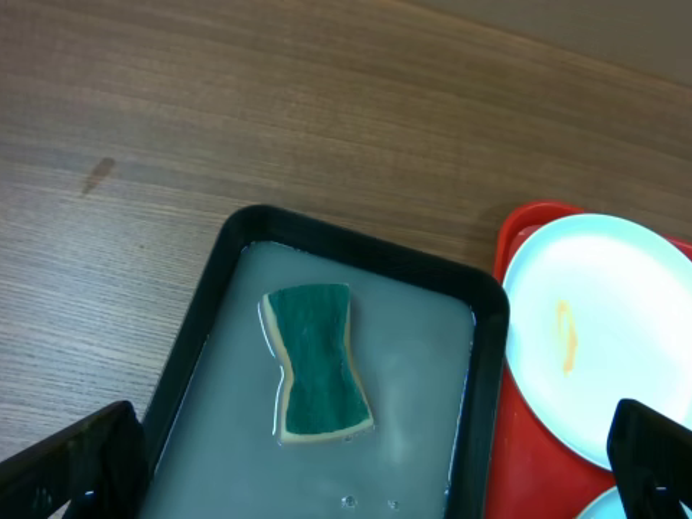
Find the depth of the spot at [136, 30]. Give it in centimetres. Number only. 39.1
Looking from the camera, how much further away is the spot at [362, 172] than the spot at [98, 454], in centimetres? Number only. 28.2
What's the range from the camera to the spot at [150, 284], in centimetres? Number only. 31.3
Camera-wise, the spot at [640, 126] or the spot at [100, 278], which is closer? spot at [100, 278]
dist the spot at [362, 172] to the spot at [640, 126], in centimetres? Number only. 27.9
Using depth, how far is the spot at [136, 30] from the spot at [58, 395], in centimetres? Number only. 28.8
i need the depth for the spot at [58, 395]
Give it in centimetres. Number only. 28.3
